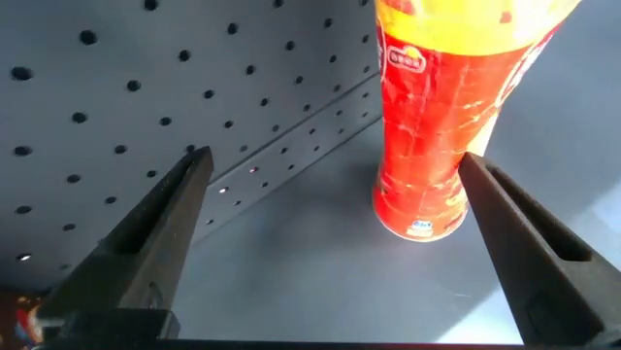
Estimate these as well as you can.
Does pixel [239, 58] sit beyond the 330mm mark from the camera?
no
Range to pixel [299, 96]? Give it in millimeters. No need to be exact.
~201mm
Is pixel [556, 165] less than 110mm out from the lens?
no
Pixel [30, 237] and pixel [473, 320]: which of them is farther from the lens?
pixel [473, 320]
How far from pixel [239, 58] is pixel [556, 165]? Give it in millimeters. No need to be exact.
~232mm
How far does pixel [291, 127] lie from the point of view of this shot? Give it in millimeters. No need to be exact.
~220mm
